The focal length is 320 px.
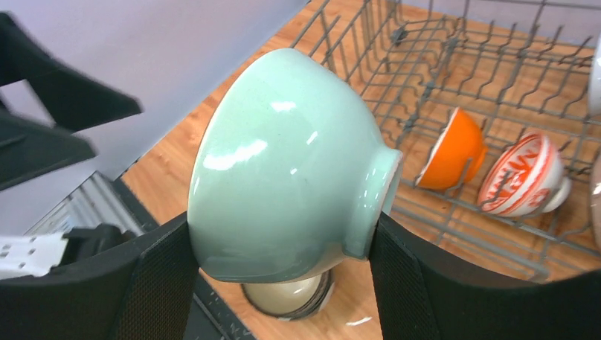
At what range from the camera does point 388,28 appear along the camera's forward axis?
2.269 ft

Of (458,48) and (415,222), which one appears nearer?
(415,222)

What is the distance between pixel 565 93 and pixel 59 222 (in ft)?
3.170

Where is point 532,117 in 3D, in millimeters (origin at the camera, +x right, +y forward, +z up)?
(363, 499, 83)

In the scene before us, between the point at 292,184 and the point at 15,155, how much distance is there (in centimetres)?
17.7

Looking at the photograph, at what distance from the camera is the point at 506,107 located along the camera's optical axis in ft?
1.710

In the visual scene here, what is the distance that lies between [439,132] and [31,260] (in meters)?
0.601

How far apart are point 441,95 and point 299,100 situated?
528mm

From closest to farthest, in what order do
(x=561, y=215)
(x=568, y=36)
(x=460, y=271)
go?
(x=460, y=271)
(x=561, y=215)
(x=568, y=36)

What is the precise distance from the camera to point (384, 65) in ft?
2.120

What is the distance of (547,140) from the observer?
1.162 ft

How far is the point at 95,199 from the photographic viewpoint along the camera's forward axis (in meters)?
0.668

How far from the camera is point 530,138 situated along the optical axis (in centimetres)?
37.3

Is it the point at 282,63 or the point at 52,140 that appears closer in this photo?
the point at 282,63

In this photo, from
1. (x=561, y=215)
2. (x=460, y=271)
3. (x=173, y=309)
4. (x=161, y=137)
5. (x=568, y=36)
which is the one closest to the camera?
(x=460, y=271)

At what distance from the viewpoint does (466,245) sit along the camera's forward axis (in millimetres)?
434

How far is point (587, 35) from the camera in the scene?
1.747 ft

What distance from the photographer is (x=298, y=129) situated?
112 millimetres

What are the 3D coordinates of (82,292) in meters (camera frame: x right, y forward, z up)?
(-0.043, 0.063, -0.024)

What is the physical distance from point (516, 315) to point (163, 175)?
0.681 metres

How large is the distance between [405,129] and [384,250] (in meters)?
0.465

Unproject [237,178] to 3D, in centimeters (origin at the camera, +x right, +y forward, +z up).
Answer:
(-2.1, 10.8, -0.3)

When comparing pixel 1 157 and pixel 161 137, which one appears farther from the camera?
pixel 161 137
